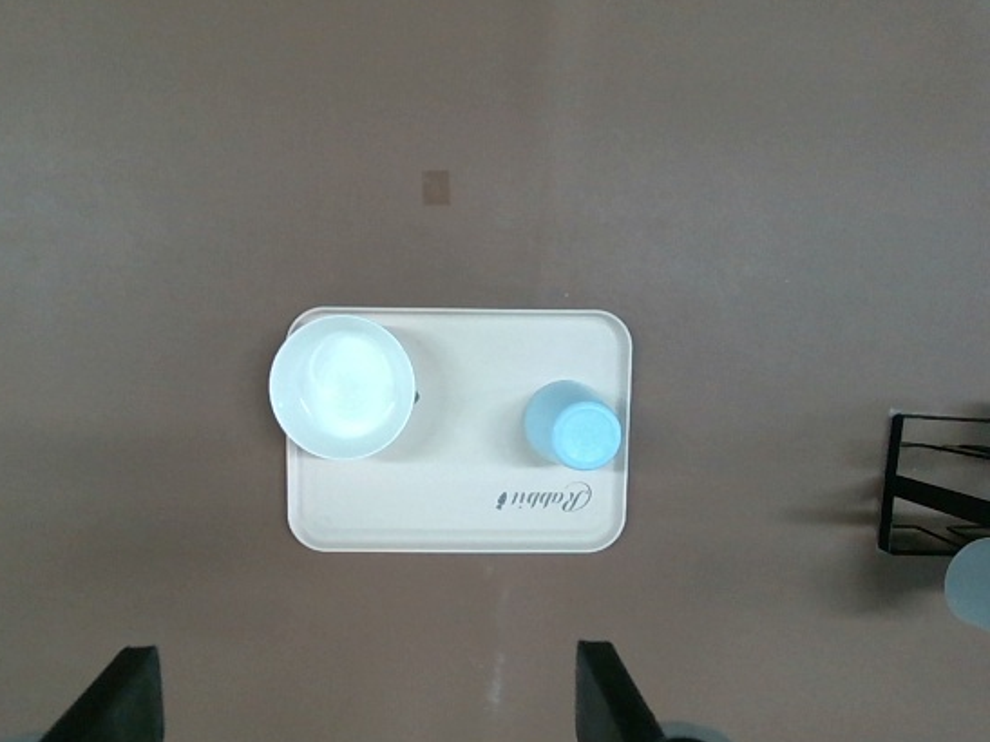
What does the white bowl at x=344, y=388 measure across? A rough figure will do. Tell me briefly. Close to 122 millimetres.
Which of these is closer to the viewer: the cream tray at x=446, y=511 or the light blue cup at x=574, y=428? Answer in a sentence. It's the light blue cup.
Depth estimate for the white bowl at x=344, y=388, please. A rough figure will do. Tell me briefly. Depth: 613 millimetres.
